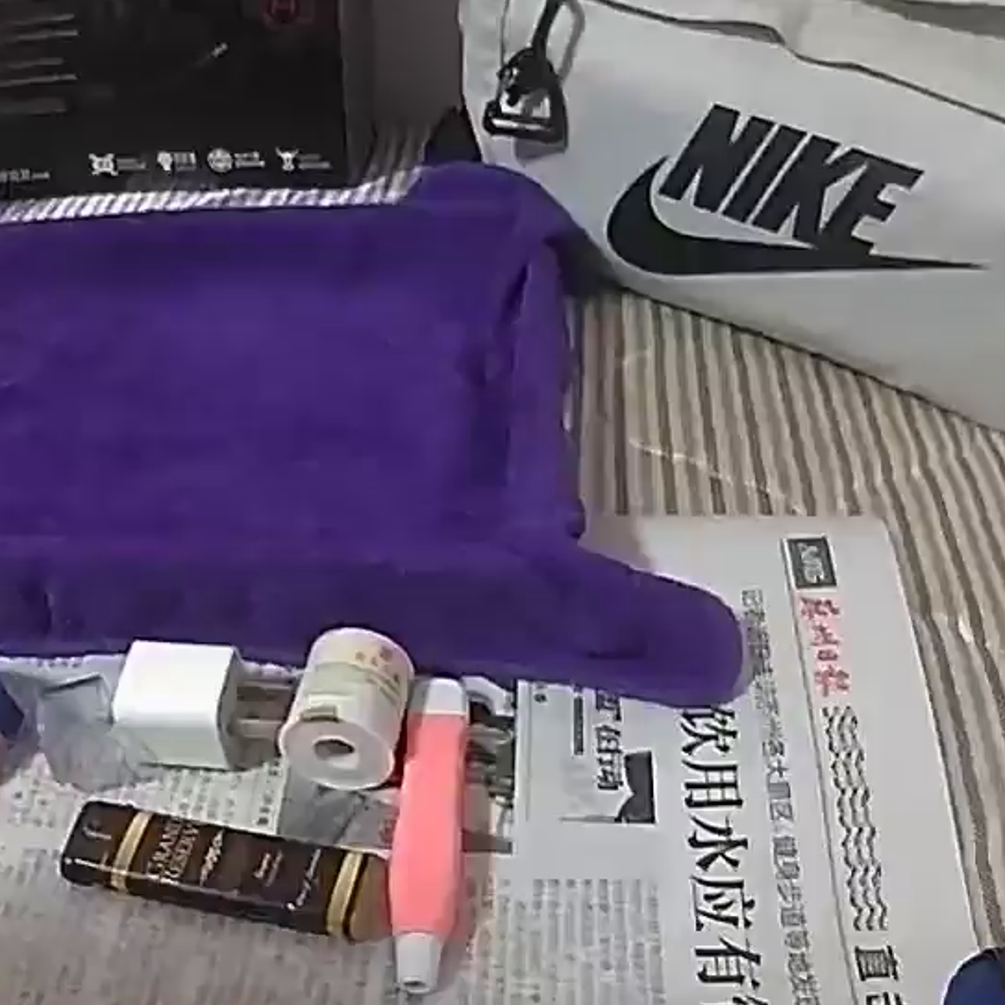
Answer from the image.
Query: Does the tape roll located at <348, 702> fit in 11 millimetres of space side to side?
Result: No.
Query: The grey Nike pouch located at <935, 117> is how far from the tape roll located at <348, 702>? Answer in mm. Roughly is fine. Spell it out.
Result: Two hundred eighty-one millimetres.
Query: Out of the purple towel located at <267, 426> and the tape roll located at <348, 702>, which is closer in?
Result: The tape roll.
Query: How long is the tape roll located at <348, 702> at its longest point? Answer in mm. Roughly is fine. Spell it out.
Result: Forty-one millimetres.
